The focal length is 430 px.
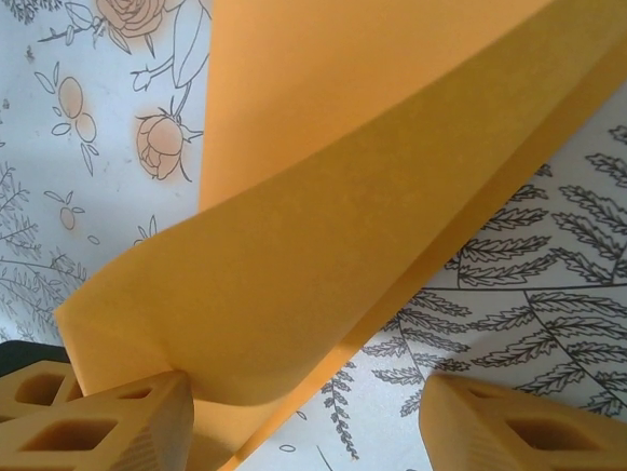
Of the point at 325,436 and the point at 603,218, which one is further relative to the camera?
the point at 325,436

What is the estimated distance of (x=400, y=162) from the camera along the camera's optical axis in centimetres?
7.1

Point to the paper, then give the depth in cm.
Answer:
[341,194], 7.6 cm

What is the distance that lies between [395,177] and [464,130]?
13mm

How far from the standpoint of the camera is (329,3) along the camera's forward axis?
7.6 cm

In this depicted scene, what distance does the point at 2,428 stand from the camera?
0.068 m

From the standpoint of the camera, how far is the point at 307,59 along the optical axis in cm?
8.1

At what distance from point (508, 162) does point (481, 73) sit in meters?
0.015

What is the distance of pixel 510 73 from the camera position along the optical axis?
6.3 centimetres

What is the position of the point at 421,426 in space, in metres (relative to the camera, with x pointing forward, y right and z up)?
(0.094, 0.024, -0.042)

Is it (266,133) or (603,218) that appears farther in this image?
(266,133)

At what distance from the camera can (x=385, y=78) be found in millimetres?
75

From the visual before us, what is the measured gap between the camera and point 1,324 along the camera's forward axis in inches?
7.95

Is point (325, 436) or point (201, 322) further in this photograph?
point (325, 436)

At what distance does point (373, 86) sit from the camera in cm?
7.7

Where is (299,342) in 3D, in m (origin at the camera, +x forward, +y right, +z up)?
(0.090, -0.003, -0.023)

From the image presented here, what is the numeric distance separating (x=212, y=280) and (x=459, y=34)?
0.208 ft
